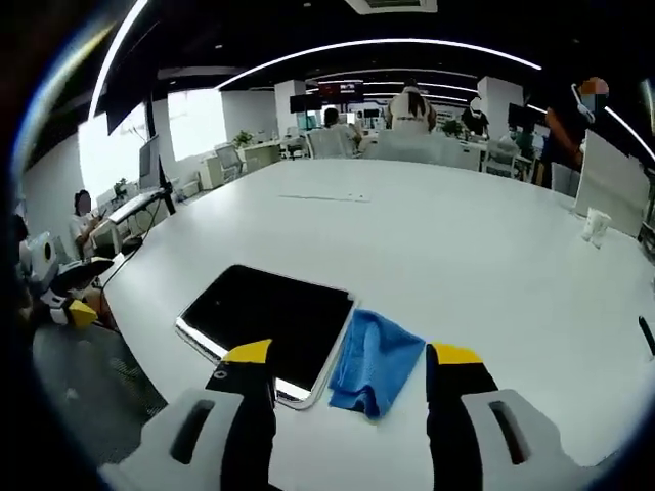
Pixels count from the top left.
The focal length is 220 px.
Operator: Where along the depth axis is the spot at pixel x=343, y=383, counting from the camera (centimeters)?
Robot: 16.6 centimeters
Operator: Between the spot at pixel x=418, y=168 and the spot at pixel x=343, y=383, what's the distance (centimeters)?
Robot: 94.1 centimeters
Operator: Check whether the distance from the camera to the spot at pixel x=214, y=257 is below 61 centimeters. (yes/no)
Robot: yes
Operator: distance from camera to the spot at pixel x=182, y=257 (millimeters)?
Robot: 394 millimeters
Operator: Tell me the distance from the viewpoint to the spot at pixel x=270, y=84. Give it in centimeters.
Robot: 513.6 centimeters
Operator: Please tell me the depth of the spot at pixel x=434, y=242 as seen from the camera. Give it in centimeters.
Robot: 36.9 centimeters
